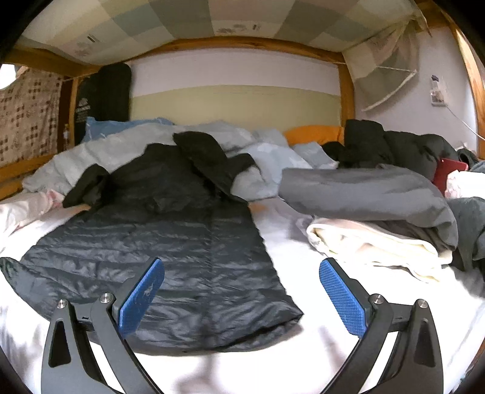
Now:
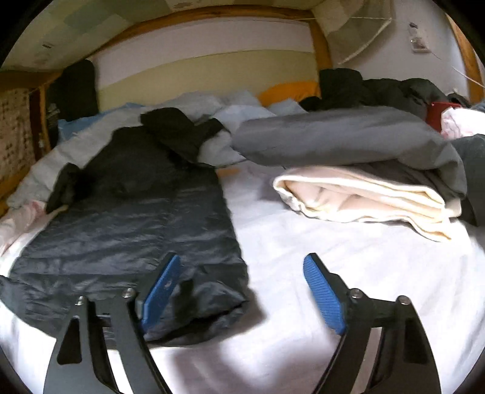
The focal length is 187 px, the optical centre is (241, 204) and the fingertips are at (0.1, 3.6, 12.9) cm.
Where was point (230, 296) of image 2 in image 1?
[292, 311]
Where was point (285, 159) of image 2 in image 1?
[320, 212]
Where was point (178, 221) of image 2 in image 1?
[222, 249]
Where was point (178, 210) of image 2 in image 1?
[219, 238]
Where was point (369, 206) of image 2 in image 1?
[378, 254]
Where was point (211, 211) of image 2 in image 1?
[253, 245]
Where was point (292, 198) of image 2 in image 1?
[319, 242]
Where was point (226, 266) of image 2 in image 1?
[275, 291]
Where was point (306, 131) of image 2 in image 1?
[339, 191]
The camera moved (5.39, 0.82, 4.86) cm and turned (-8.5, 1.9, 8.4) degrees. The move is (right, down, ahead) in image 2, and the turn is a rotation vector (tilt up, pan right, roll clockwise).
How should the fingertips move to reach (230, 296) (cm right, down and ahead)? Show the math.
Same point in image 1: (292, 311)
Lens distortion: too large to triangulate
Depth by eye ≈ 9.6 cm
Right of the camera ≈ -0.6 cm
Down from the camera ≈ 5.2 cm
Offset = (right, down, depth) − fingertips = (-0.6, 5.2, 9.6) − (0.1, 3.6, 12.9) = (-0.7, 1.6, -3.3) cm
Is that point where the fingertips would close? maybe
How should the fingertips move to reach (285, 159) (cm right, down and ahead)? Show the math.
Same point in image 1: (320, 212)
Lens distortion: too large to triangulate
Depth by eye ≈ 20.4 cm
Right of the camera ≈ 5.0 cm
Down from the camera ≈ -5.1 cm
Offset = (right, down, depth) − fingertips = (5.0, -5.1, 20.4) − (0.1, 3.6, 12.9) = (4.9, -8.7, 7.5) cm
Is that point where the fingertips would close? no
